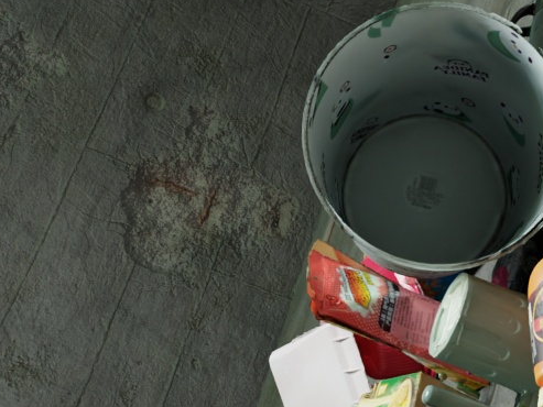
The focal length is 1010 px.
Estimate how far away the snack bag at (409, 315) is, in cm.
102.5
